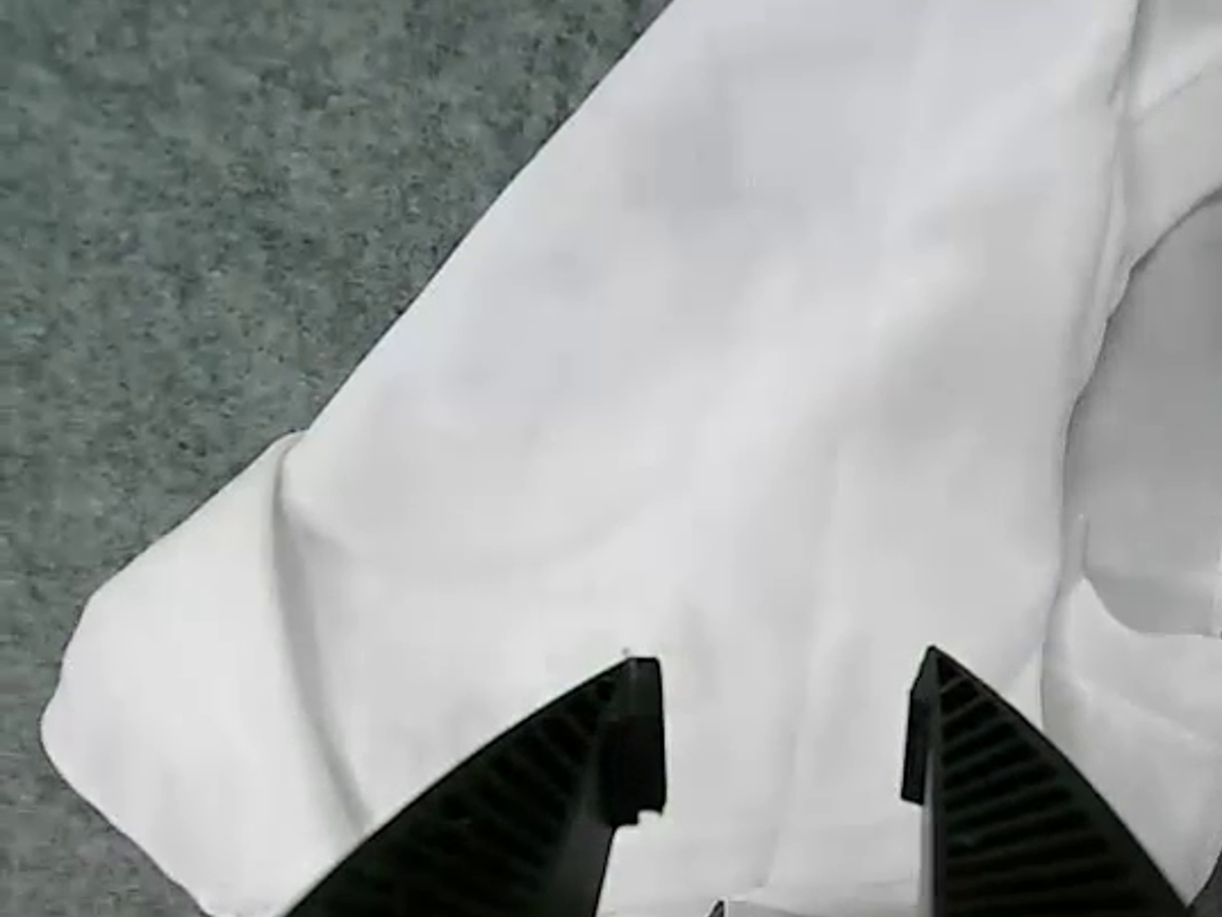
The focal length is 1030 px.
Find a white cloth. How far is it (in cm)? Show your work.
Position in the image: (720, 408)
Endpoints: (531, 165), (1098, 717)
Apparent size = √((1098 − 531)² + (717 − 165)²) = 791 px
Actual size ≈ 16.4 cm
Distance = focal length × actual size / apparent size = 1030 × 16.4 / 791 = 21.4 cm
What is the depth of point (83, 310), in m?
0.208
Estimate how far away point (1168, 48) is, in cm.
18.8
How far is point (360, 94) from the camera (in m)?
0.195
